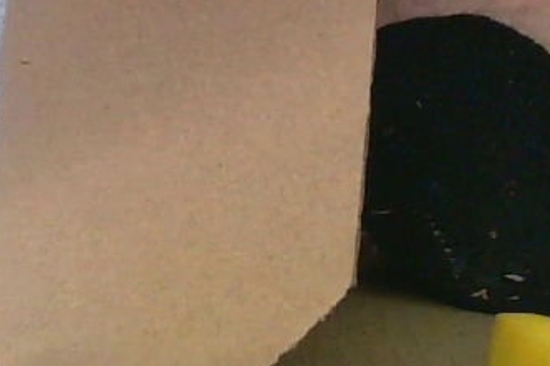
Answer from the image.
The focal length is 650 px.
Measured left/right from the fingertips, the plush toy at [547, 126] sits 81 mm right.
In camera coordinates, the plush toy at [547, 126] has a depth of 167 mm.
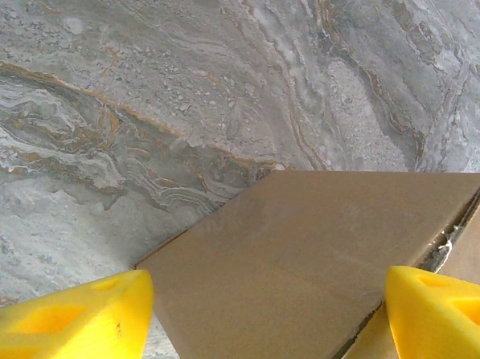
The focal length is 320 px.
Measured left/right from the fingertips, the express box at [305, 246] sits 17 mm right.
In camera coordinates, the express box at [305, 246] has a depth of 131 mm.
